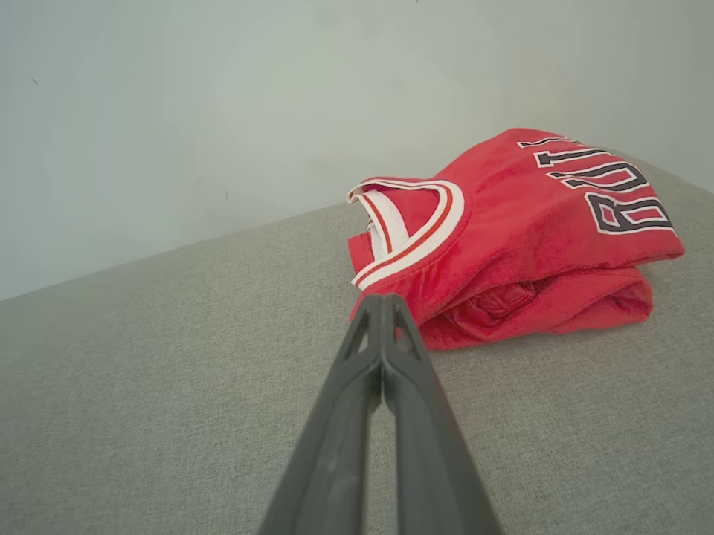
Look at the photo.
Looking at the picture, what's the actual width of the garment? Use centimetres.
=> Approx. 21.3 centimetres
